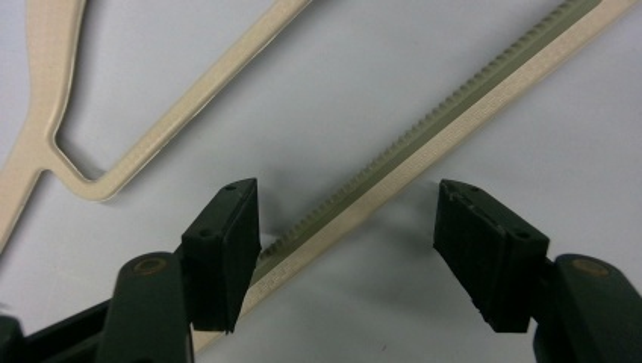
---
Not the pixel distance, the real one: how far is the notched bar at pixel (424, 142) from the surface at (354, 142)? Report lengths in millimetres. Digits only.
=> 21
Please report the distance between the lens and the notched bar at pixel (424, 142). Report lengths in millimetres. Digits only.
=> 102
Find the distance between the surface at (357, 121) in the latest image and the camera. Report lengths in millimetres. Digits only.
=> 102
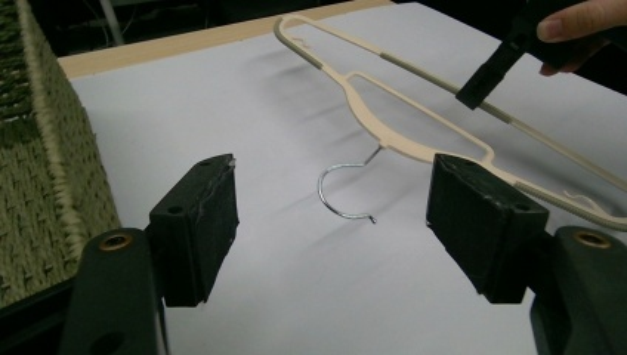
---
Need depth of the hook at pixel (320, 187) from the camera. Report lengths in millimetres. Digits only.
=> 297
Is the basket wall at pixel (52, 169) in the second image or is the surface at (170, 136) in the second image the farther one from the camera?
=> surface at (170, 136) in the second image
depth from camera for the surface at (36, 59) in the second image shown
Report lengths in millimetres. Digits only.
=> 186
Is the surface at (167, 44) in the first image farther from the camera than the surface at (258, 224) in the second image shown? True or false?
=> false
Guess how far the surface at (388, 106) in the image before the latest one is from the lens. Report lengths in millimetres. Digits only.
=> 101
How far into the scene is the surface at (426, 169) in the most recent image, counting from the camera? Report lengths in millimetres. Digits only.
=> 329
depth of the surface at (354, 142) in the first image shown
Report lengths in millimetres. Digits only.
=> 103
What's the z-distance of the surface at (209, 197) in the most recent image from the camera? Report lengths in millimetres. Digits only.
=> 82
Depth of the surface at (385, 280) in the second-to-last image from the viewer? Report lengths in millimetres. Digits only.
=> 111
